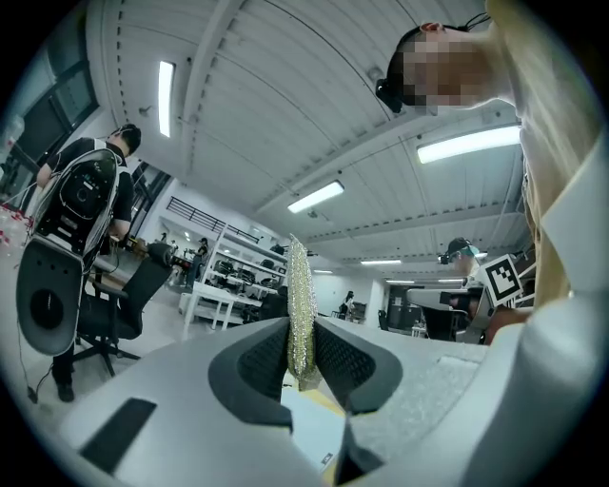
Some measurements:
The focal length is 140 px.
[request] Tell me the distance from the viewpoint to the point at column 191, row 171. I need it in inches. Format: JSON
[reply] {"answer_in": 104.1}
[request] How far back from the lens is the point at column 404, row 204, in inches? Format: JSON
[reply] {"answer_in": 89.0}
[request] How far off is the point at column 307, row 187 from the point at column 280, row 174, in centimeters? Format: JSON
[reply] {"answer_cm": 55.9}
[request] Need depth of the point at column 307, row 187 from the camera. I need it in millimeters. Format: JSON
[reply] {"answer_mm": 2576}
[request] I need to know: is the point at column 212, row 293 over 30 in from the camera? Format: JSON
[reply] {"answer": true}
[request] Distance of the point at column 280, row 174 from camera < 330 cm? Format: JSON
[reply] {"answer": true}
